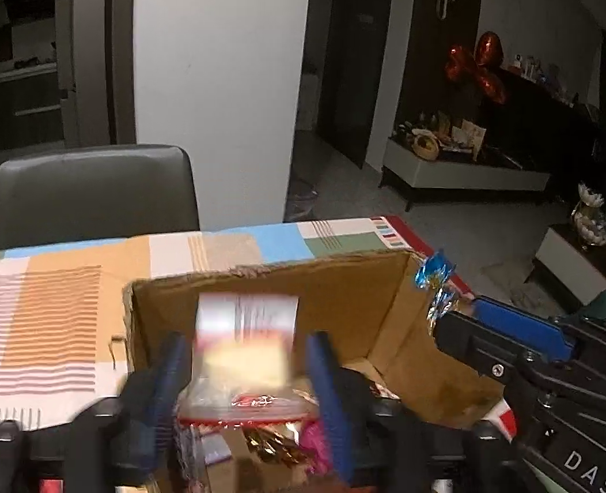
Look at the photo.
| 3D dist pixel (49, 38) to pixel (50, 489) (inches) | 142 |
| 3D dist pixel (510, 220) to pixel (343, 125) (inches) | 66 |
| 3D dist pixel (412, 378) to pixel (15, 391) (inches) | 16 |
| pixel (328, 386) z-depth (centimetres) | 9 |
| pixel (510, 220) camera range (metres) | 2.63 |
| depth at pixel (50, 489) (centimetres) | 19 |
